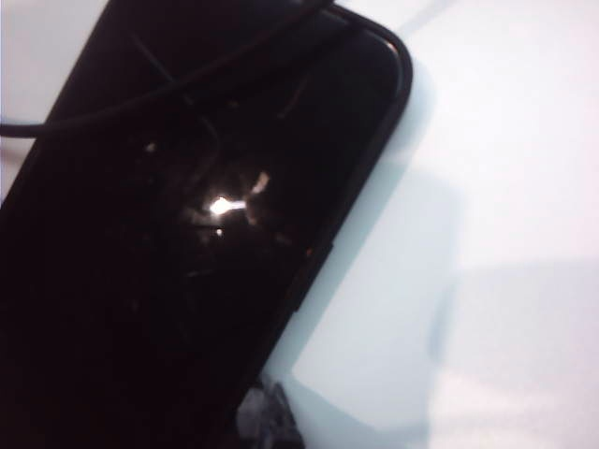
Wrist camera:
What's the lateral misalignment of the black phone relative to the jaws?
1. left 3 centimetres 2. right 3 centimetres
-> 1. left 3 centimetres
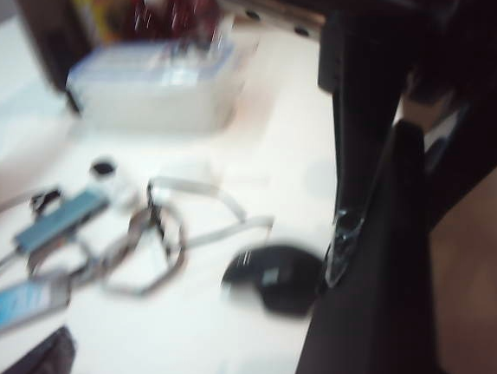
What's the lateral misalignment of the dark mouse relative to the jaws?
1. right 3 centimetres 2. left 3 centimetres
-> 1. right 3 centimetres
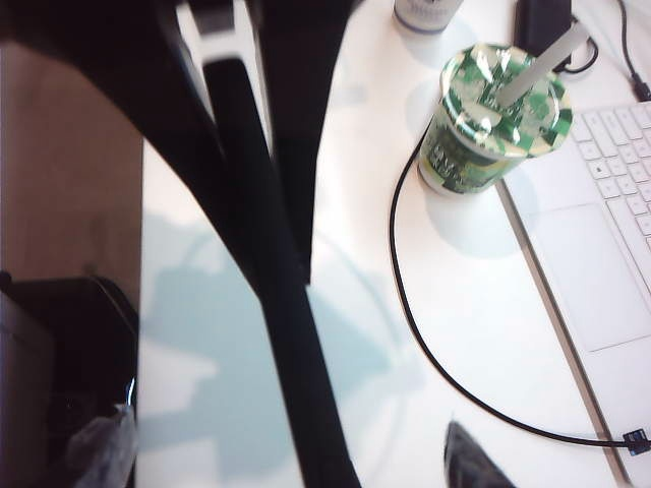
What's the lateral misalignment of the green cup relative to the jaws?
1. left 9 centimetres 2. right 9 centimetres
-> 2. right 9 centimetres
